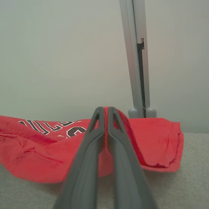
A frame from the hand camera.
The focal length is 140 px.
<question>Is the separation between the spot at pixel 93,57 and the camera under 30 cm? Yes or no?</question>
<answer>No.</answer>
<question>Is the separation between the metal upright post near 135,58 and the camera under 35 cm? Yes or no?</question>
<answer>No.</answer>
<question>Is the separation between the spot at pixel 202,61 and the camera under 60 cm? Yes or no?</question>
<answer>Yes.</answer>
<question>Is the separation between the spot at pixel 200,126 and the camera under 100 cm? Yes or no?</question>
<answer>Yes.</answer>
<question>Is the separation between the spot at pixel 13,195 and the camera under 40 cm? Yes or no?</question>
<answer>Yes.</answer>
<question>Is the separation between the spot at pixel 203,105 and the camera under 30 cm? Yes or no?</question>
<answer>No.</answer>
